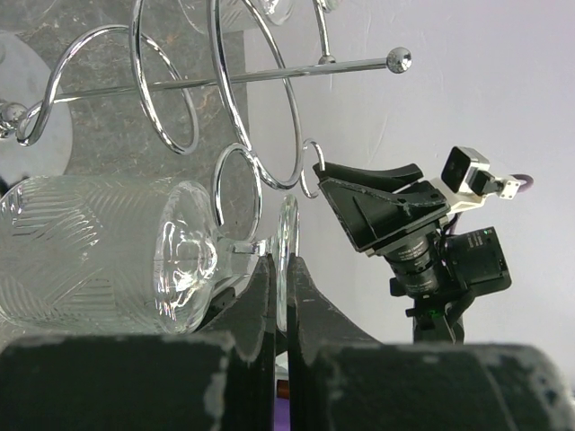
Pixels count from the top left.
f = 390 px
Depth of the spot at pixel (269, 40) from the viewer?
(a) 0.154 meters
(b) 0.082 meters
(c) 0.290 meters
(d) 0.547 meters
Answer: c
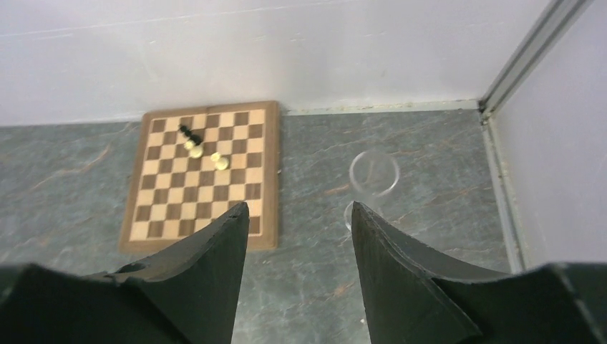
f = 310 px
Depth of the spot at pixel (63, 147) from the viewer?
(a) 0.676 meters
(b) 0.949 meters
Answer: a
